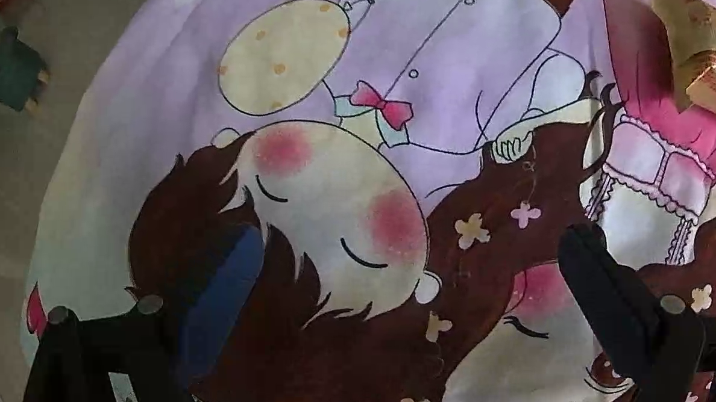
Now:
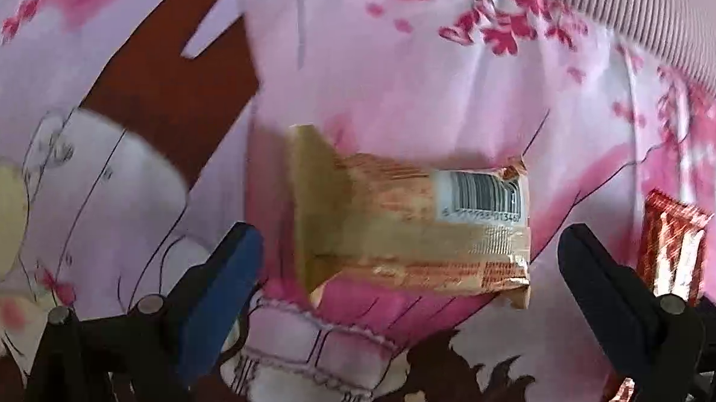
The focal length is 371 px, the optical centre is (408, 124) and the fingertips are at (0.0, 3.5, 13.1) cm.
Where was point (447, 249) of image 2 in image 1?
out of view
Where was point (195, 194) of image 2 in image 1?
[565, 22]
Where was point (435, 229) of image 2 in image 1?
out of view
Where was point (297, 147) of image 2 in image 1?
out of view
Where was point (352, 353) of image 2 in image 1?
[686, 177]
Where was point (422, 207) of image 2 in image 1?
out of view
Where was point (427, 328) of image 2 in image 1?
out of view
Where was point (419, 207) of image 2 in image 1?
out of view
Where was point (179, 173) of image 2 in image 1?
[549, 4]
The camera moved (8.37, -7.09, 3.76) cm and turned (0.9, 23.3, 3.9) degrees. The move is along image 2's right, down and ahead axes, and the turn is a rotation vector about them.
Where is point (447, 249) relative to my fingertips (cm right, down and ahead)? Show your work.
Same point in image 1: out of view, so can't triangulate
Depth by eye ≈ 11.4 cm
Right of the camera ≈ 1.3 cm
Down from the camera ≈ 4.0 cm
From the fingertips = (right, down, depth) - fingertips = (1.3, 4.0, 11.4) - (0.0, 3.5, 13.1) = (1.3, 0.5, -1.7) cm
Between the fingers? yes
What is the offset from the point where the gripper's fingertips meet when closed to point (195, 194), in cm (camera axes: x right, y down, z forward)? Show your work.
Same point in image 1: (565, 22)
Lens distortion: too large to triangulate
Depth by eye ≈ 12.4 cm
Right of the camera ≈ -8.2 cm
Down from the camera ≈ 2.7 cm
From the fingertips = (right, down, depth) - fingertips = (-8.2, 2.7, 12.4) - (0.0, 3.5, 13.1) = (-8.2, -0.8, -0.7) cm
Between the fingers? no
